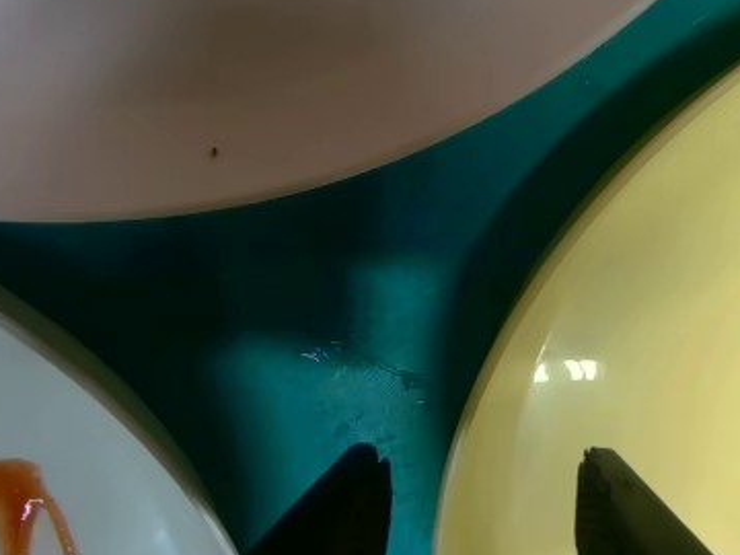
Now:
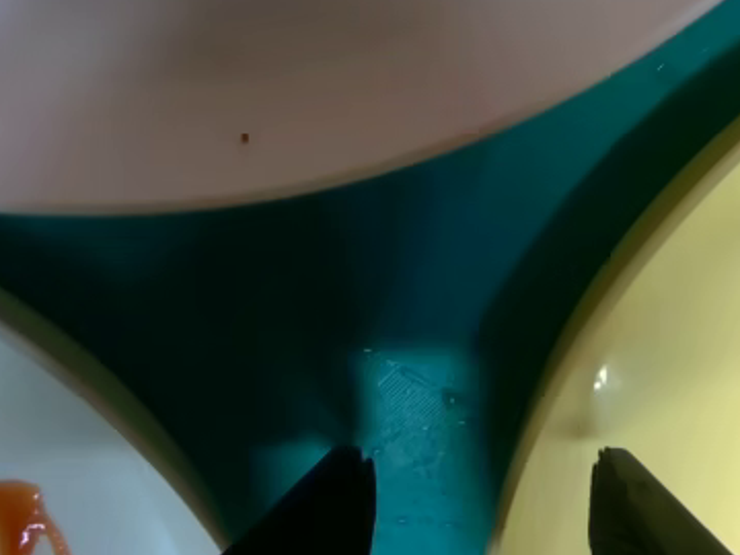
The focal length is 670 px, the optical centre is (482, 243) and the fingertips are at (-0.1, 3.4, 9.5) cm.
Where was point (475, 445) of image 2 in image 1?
[432, 421]
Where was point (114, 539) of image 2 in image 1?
[107, 512]
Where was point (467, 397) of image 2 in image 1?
[424, 378]
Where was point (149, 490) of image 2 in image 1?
[140, 469]
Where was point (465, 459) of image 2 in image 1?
[424, 435]
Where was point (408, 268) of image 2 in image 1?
[366, 263]
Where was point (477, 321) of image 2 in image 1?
[432, 309]
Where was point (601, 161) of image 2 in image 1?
[535, 166]
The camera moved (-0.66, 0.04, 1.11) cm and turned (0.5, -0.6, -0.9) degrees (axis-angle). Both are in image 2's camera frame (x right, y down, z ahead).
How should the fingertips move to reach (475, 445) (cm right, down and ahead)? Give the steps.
Same point in image 1: (432, 421)
Lens distortion: small
Without the rotation = (432, 421) rotated by (-0.5, 0.6, 0.9) degrees = (436, 426)
Disparity in x = 436 − 475 = -39 px
Pixels from centre = 436 − 482 = -46 px
Depth = (focal length × move right − pixels from centre × move ahead) / disparity = (670 × (-0.66) − (-46) × 1.11) / (-39) = (-442.2 − (-51.06)) / (-39) = -391.14 / (-39) = 10.0 cm
Right of the camera = (x − centre x) × depth / focal length = (475 − 482) × 10.0 / 670 = -0.1 cm
Down from the camera = (y − centre y) × depth / focal length = (445 − 243) × 10.0 / 670 = 3.0 cm
From the fingertips = (right, down, depth) − fingertips = (-0.1, 3.0, 10.0) − (-0.1, 3.4, 9.5) = (0.0, -0.4, 0.5) cm
If I closed now, would that point be between the fingertips? maybe
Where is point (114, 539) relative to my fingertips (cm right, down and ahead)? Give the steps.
Same point in image 1: (107, 512)
Lens distortion: small
Without the rotation = (107, 512) rotated by (-0.5, 0.6, 0.9) degrees = (111, 511)
Disparity in y = 511 − 539 = -28 px
Pixels from centre = 511 − 243 = 268 px
Depth = (focal length × move down − pixels from centre × move ahead) / disparity = (670 × 0.04 − 268 × 1.11) / (-28) = (26.8 − 297.48) / (-28) = -270.68 / (-28) = 9.7 cm
Right of the camera = (x − centre x) × depth / focal length = (114 − 482) × 9.7 / 670 = -5.3 cm
Down from the camera = (y − centre y) × depth / focal length = (539 − 243) × 9.7 / 670 = 4.3 cm
From the fingertips = (right, down, depth) − fingertips = (-5.3, 4.3, 9.7) − (-0.1, 3.4, 9.5) = (-5.2, 0.9, 0.2) cm
If I closed now, would that point be between the fingertips? no
